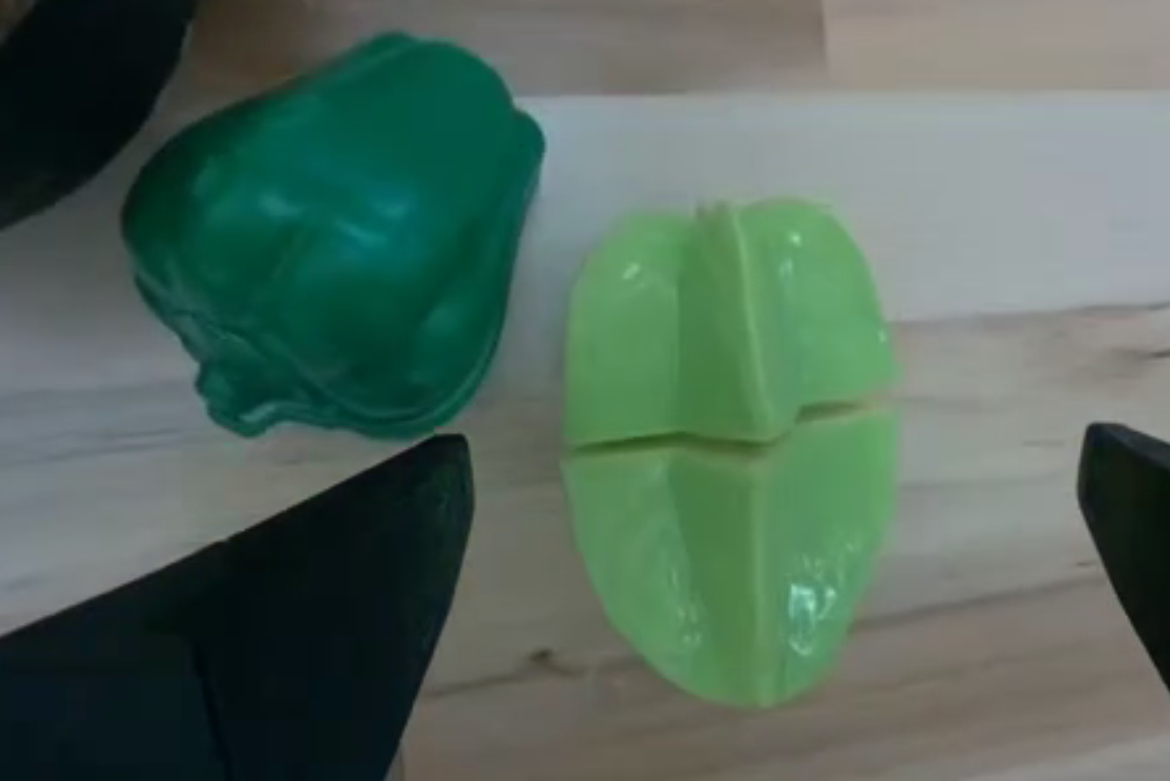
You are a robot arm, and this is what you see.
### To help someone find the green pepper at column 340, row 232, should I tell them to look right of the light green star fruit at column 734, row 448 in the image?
no

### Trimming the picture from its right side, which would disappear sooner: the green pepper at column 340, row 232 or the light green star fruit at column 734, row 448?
the light green star fruit

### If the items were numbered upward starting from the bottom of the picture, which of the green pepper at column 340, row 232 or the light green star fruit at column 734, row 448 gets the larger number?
the green pepper

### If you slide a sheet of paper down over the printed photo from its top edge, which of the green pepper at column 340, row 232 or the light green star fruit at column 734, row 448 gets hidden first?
the green pepper

